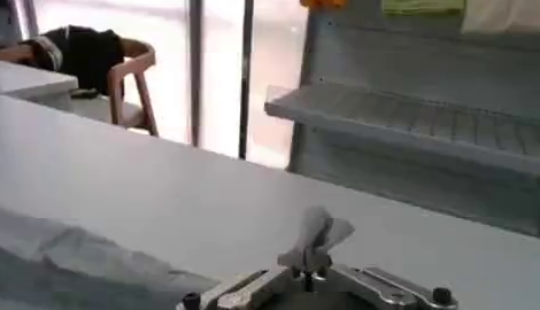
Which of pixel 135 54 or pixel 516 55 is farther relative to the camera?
pixel 135 54

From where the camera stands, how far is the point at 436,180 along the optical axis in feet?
4.301

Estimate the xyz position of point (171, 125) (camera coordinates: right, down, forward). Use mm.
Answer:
(-547, -161, 2194)

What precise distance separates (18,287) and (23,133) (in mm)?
397

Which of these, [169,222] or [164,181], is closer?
[169,222]

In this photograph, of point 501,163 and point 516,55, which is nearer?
point 501,163

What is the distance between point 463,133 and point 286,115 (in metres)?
0.493

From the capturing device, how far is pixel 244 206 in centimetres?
46.6

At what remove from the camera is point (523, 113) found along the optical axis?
3.801 feet

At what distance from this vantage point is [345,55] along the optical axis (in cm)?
136.1

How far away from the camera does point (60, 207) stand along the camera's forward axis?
0.439 m

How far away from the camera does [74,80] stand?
998mm

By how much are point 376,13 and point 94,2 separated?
1647mm

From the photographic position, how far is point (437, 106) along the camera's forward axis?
1.215 meters

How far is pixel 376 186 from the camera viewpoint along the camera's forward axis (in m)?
1.419

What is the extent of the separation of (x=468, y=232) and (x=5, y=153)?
634 millimetres

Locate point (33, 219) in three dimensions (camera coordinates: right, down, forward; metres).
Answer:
(-0.243, 0.067, 0.403)

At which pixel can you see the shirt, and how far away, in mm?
[49,263], 348 mm
